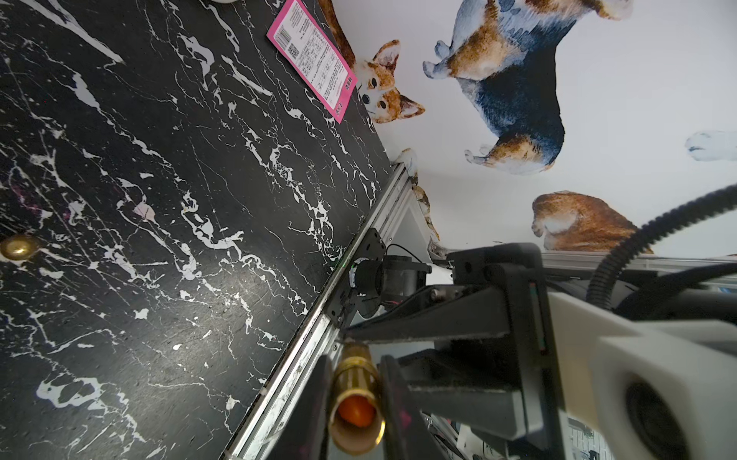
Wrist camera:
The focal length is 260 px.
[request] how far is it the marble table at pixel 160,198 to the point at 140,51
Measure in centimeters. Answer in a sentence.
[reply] A string stretched from the marble table at pixel 160,198 to the point at 140,51 would measure 14.3 centimeters.
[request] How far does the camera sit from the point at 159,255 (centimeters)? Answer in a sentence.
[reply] From the lens, the point at 159,255 is about 27.4 centimeters away.
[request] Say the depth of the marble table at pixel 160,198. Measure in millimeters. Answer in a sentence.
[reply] The marble table at pixel 160,198 sits 276 millimeters from the camera.
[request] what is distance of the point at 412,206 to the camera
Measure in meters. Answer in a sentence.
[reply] The estimated depth of the point at 412,206 from the camera is 0.680 meters.
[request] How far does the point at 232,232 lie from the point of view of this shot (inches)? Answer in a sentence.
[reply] In this image, the depth of the point at 232,232 is roughly 13.1 inches.
